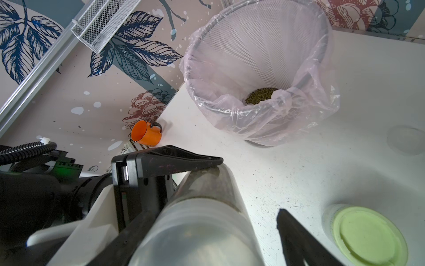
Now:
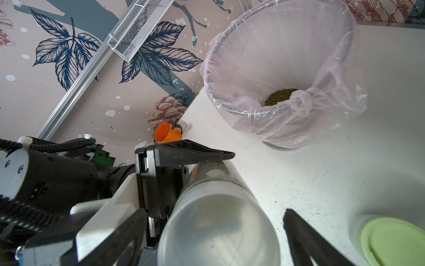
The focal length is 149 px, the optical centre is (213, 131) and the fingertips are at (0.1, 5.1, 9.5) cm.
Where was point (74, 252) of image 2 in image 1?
out of view
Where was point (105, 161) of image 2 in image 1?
[69, 171]
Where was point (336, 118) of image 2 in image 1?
[312, 117]
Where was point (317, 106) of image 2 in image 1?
[296, 106]
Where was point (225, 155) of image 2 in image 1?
[213, 161]
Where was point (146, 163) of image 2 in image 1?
[126, 173]
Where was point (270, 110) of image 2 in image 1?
[253, 109]
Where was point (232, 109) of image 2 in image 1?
[214, 108]
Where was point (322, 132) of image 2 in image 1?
[300, 130]
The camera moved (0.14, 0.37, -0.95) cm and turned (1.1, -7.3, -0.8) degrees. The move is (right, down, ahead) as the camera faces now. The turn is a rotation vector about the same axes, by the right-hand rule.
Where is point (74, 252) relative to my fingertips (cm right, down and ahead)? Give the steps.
Match in image 1: out of view, so can't triangulate
Depth ≈ 7.8 cm
Right of the camera ≈ -7.3 cm
Down from the camera ≈ 5.9 cm
Offset = (right, down, depth) − fingertips = (-7.3, 5.9, 7.8) − (0.1, 5.1, 9.5) = (-7.4, 0.8, -1.7) cm
Between the fingers? no
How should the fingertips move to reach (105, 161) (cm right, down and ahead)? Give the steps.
Match in image 1: (69, 171)
Lens distortion: small
Without the rotation = (69, 171) rotated by (-1.1, 7.3, 0.8) degrees = (101, 168)
Shift in y = 168 − 161 = 7 px, too small to triangulate
Depth ≈ 22.3 cm
Right of the camera ≈ -16.2 cm
Down from the camera ≈ 4.2 cm
Offset = (right, down, depth) − fingertips = (-16.2, 4.2, 22.3) − (0.1, 5.1, 9.5) = (-16.3, -0.9, 12.8) cm
Between the fingers? no
